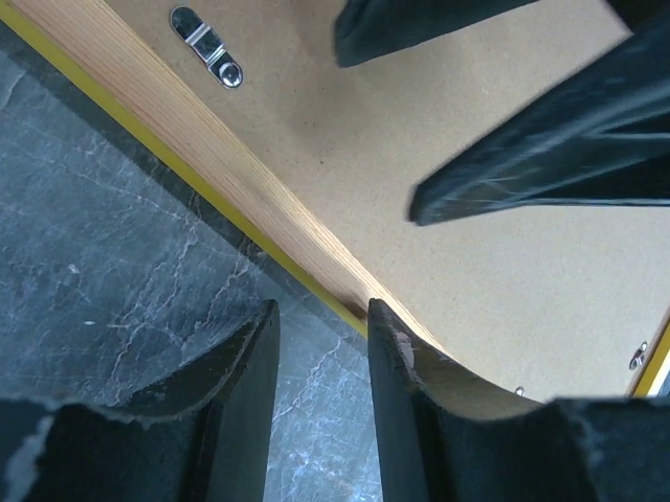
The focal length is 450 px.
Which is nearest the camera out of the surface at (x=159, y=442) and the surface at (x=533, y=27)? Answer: The surface at (x=159, y=442).
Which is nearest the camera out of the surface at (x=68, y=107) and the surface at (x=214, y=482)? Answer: The surface at (x=214, y=482).
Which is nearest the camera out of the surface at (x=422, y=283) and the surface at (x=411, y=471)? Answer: The surface at (x=411, y=471).
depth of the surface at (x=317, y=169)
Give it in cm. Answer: Approx. 14.4 centimetres.
